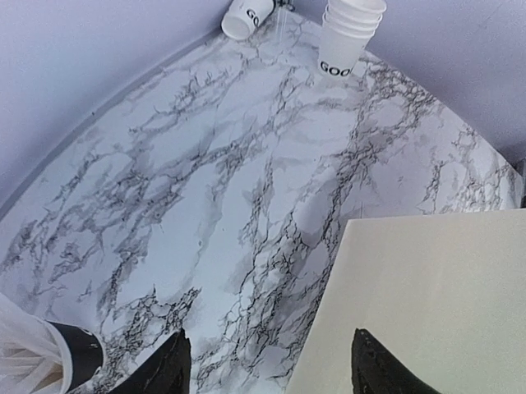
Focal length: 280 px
What direction, left or right, puts the gripper in line with the cup seen at (342, 47)?
=> Right
What is the distance between the camera and the cup seen at (342, 47) in mm?
=> 383 mm
In the tool frame, what's the up-or-down component of the offset to the cup seen at (342, 47) from the tool axis in mm?
=> 152 mm up
